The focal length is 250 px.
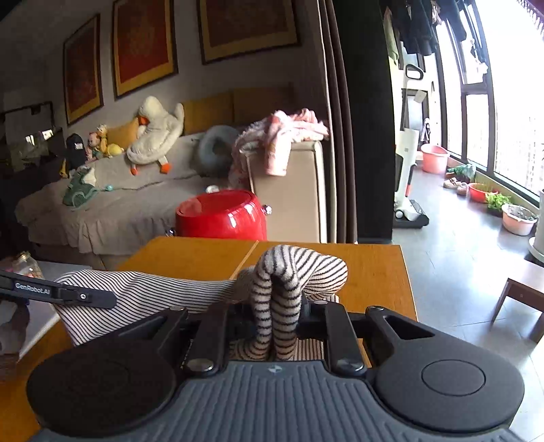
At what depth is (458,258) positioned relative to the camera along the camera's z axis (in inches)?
47.34

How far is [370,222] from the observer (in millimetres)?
1357

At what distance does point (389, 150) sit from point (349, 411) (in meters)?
1.383

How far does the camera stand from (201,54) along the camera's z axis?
1.438 meters

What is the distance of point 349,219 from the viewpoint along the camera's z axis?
3.586ft

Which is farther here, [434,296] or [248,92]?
[248,92]

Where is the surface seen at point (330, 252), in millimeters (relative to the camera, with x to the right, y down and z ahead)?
(96, 36, 433)

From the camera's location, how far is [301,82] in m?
1.411

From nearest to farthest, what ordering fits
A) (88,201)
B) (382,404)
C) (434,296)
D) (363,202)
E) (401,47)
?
(382,404), (434,296), (363,202), (88,201), (401,47)

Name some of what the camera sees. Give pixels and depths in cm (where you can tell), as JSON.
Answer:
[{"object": "sofa", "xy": [112, 201], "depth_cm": 136.5}, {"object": "low stool", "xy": [524, 299]}, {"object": "cloth", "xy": [289, 275], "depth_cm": 9.2}, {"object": "red round pot", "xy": [221, 214], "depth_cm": 60.0}]

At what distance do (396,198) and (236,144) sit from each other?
46.69 inches

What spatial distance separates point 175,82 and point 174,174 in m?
0.734

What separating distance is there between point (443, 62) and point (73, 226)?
4.487m

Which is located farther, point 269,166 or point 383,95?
point 383,95

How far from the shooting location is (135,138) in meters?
1.716

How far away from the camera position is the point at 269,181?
0.852 m

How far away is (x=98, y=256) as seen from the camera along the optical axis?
1260mm

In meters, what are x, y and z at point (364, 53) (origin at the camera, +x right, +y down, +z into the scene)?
(0.440, -0.876, 0.975)
